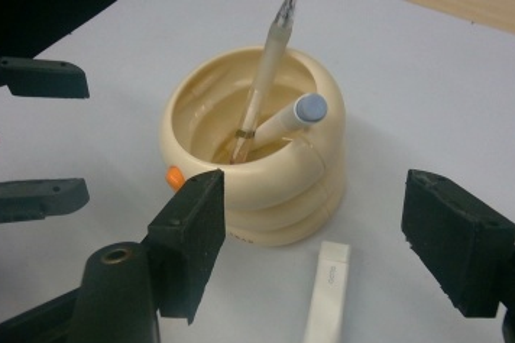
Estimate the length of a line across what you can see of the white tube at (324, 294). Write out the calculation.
True size ~ 1.8 cm
Edge pixels: (312, 293), (344, 298)
Size in the image = sqrt((344 - 312)**2 + (298 - 293)**2) = 32 px
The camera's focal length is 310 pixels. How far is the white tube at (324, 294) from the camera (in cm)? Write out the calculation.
Distance = focal length * true size / size in the image = 310 * 1.8 / 32 = 17.4 cm
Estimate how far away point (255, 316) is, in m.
0.203
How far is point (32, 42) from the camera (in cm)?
41.1
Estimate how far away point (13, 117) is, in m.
0.334
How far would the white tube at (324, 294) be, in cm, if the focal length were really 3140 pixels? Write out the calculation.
Distance = focal length * true size / size in the image = 3140 * 1.8 / 32 = 176.6 cm
